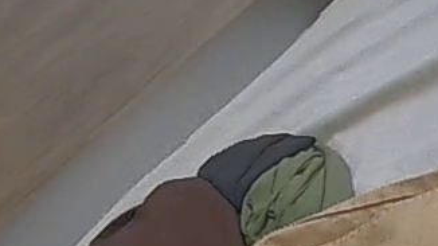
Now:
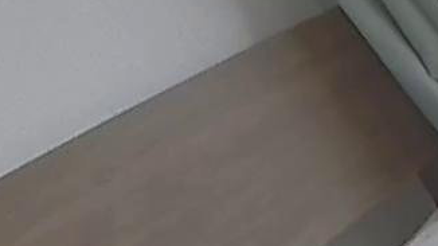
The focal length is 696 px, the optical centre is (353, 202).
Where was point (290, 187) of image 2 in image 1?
out of view
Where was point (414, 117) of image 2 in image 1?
out of view
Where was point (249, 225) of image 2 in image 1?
out of view
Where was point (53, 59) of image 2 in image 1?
out of view
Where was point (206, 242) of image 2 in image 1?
out of view
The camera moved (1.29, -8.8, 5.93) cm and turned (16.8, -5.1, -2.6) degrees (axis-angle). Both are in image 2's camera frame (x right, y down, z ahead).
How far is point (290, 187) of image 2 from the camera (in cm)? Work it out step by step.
Same point in image 1: out of view, so can't triangulate
Depth ≈ 128.7 cm
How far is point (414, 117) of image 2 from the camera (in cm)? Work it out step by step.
Same point in image 1: out of view, so can't triangulate
Depth ≈ 148.6 cm
